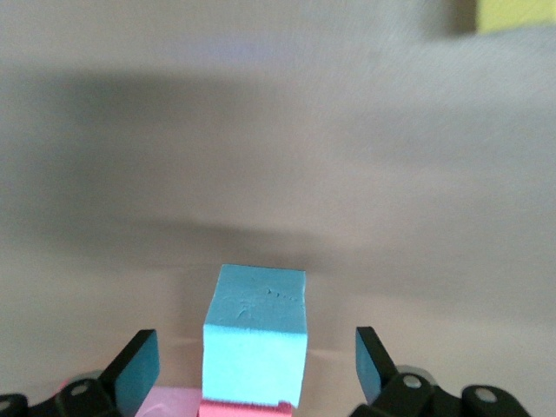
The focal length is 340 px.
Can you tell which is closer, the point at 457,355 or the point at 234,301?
the point at 234,301

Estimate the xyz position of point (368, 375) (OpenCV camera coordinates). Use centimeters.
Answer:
(3.4, 6.3, 12.8)

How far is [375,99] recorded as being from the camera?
187mm

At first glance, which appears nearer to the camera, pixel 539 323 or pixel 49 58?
pixel 49 58

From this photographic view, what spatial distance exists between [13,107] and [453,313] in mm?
321

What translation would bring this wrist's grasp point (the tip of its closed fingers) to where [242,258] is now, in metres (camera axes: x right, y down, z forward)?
(-0.015, -0.026, 0.068)

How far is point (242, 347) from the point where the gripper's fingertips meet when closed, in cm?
2.8

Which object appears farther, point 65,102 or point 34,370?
point 34,370

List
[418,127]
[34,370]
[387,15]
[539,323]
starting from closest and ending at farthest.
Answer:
1. [387,15]
2. [418,127]
3. [539,323]
4. [34,370]

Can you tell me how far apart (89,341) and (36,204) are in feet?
0.399

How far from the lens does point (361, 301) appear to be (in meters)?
0.243

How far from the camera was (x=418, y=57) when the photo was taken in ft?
0.584

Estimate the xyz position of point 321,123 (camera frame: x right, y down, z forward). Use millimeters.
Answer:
(23, -49, 193)

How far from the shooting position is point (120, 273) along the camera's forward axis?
0.795 feet

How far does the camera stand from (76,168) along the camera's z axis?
0.693 ft

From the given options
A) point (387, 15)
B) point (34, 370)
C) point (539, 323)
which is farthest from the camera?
point (34, 370)

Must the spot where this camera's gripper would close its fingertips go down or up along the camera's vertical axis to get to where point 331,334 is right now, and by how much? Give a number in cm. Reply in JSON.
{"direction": "down", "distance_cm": 3.5}

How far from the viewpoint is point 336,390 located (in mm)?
282

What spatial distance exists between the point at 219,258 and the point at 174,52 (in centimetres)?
13.1

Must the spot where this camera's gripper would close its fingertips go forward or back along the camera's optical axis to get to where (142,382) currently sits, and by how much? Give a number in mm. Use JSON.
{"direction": "back", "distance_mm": 33}

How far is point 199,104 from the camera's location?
7.55 inches

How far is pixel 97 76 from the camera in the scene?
0.617 feet

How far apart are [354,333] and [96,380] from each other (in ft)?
0.627

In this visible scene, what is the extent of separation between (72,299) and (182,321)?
0.278 ft

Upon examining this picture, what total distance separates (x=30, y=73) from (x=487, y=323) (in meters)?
0.343

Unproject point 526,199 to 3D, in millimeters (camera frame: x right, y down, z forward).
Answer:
(153, -7, 208)

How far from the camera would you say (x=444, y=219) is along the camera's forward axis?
215 millimetres
